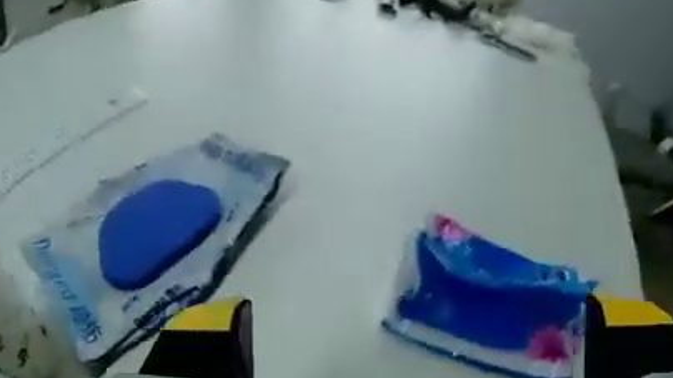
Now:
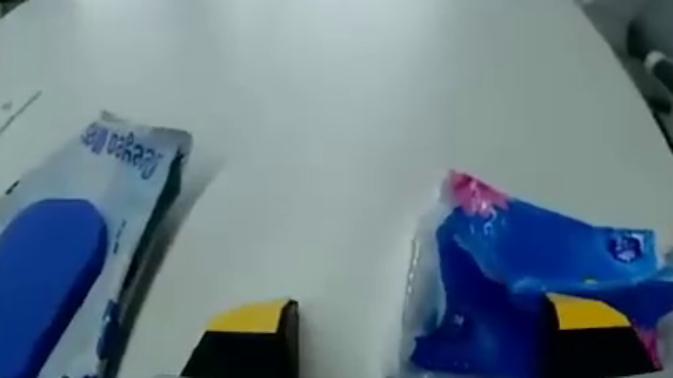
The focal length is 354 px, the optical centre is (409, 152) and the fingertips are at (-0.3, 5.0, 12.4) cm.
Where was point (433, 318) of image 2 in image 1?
[410, 290]
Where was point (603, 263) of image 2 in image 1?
[527, 279]
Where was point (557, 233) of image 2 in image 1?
[504, 259]
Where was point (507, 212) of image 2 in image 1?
[470, 241]
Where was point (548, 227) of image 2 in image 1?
[499, 255]
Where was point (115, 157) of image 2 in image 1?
[230, 165]
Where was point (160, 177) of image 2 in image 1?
[268, 184]
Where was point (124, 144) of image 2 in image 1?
[237, 158]
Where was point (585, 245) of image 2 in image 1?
[524, 269]
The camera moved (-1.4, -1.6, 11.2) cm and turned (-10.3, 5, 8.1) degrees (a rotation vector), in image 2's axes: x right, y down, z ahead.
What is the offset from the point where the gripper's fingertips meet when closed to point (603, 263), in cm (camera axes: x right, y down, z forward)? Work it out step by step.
Same point in image 1: (527, 279)
Lens distortion: too large to triangulate
Depth by eye ~ 14.6 cm
Right of the camera ~ 9.4 cm
Down from the camera ~ 5.4 cm
Offset = (right, down, depth) - fingertips = (9.4, 5.4, 14.6) - (-0.3, 5.0, 12.4) = (9.7, 0.4, 2.2) cm
Between the fingers? no
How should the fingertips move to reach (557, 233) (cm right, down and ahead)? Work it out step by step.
Same point in image 1: (504, 259)
Lens distortion: large, but it mostly cancels out here
With the camera's turn undone = (504, 259) rotated by (10.3, -5, -8.1) degrees = (478, 180)
Shift in x = 478 - 557 = -79 px
Pixels from centre = 478 - 409 = 69 px
Depth = (focal length * move right - pixels from centre * move ahead) / shift = (354 * (-1.4) - 69 * 11.2) / (-79) = (-495.6 - 772.8) / (-79) = -1268.4 / (-79) = 16.1 cm
Right of the camera ~ 7.3 cm
Down from the camera ~ 4.0 cm
Offset = (right, down, depth) - fingertips = (7.3, 4.0, 16.1) - (-0.3, 5.0, 12.4) = (7.6, -1.0, 3.7) cm
Between the fingers? no
